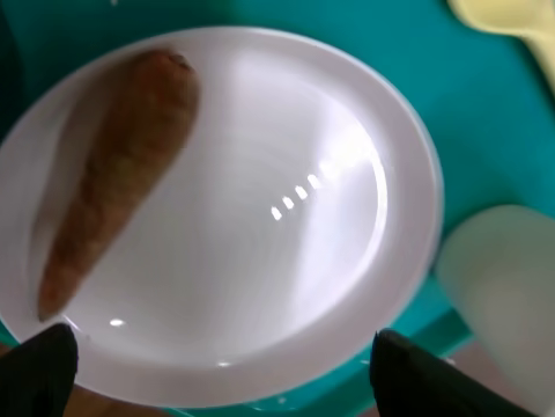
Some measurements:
> If the camera image were accidentally flipped horizontally twice, which side of the gripper would the spoon seen at (528, 19) be on, right or left?
(A) right
(B) left
A
> Quick one, camera's view: which side of the spoon seen at (528, 19) is closer to the gripper, left or right?
(A) left
(B) right
A
